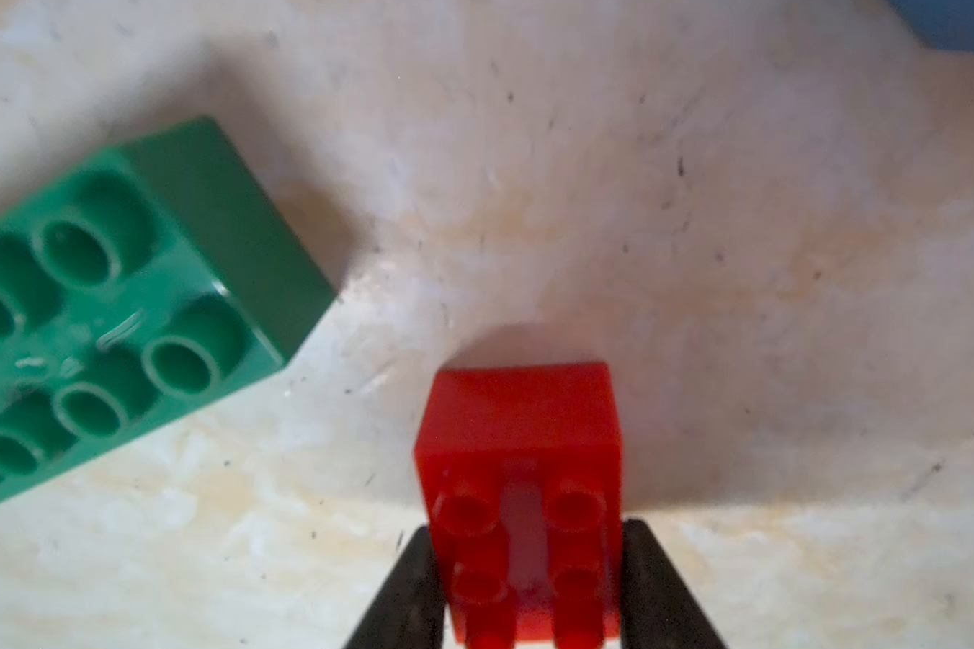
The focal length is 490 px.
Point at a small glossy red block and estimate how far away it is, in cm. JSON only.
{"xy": [519, 445], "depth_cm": 7.3}
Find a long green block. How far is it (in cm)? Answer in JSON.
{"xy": [140, 292], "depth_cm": 6.2}
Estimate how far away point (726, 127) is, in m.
0.072
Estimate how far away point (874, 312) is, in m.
0.086
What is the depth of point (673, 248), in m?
0.081
